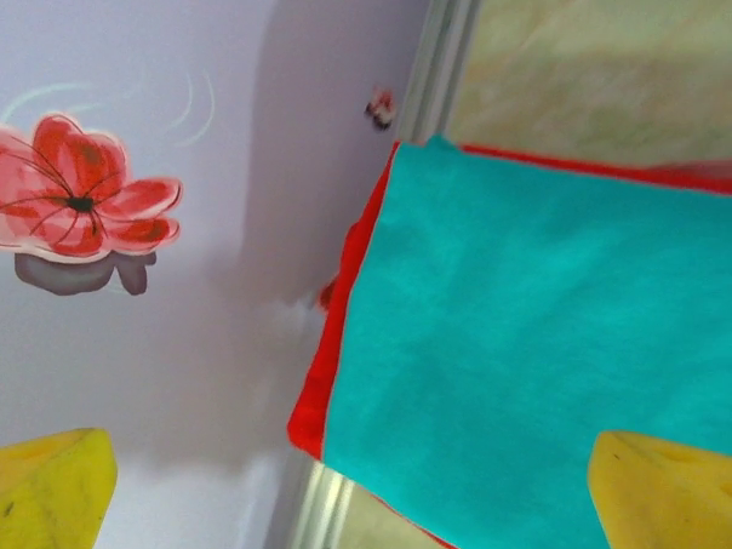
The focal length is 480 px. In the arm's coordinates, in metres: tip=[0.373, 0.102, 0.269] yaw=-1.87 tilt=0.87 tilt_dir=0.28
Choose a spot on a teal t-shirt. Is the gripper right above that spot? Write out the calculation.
Teal t-shirt: at (526, 349)
Going straight down, the gripper lands at: (520, 393)
Gap right in the picture ~ 0.004 m
Gap up in the picture ~ 0.018 m
Picture right, in the arm's axes = (cos(yaw), sin(yaw)) = (cos(-1.87), sin(-1.87)) = (-0.295, -0.956)
Picture up, in the arm's axes = (-sin(yaw), cos(yaw)) = (0.956, -0.295)
Move = gap right * picture right + gap up * picture up = 0.004 * (-0.295, -0.956) + 0.018 * (0.956, -0.295) = (0.016, -0.009) m
Goal = tip + move = (0.373, 0.102) + (0.016, -0.009) = (0.389, 0.093) m
Length of the move = sqrt(0.016**2 + (-0.009)**2) = 0.018 m
Lined up (within 0.02 m)? 0.018 < 0.02, so yes
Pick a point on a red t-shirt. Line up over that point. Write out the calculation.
Red t-shirt: at (318, 387)
Going straight down, the gripper lands at: (520, 393)
Gap right in the picture ~ -0.114 m
Gap up in the picture ~ -0.002 m
Picture right, in the arm's axes = (cos(yaw), sin(yaw)) = (cos(-1.87), sin(-1.87)) = (-0.295, -0.956)
Picture up, in the arm's axes = (-sin(yaw), cos(yaw)) = (0.956, -0.295)
Move = gap right * picture right + gap up * picture up = -0.114 * (-0.295, -0.956) + (-0.002) * (0.956, -0.295) = (0.032, 0.110) m
Goal = tip + move = (0.373, 0.102) + (0.032, 0.110) = (0.405, 0.212) m
Length of the move = sqrt(0.032**2 + 0.110**2) = 0.115 m
Lined up before the move (within 0.02 m)? 0.115 >= 0.02, so no
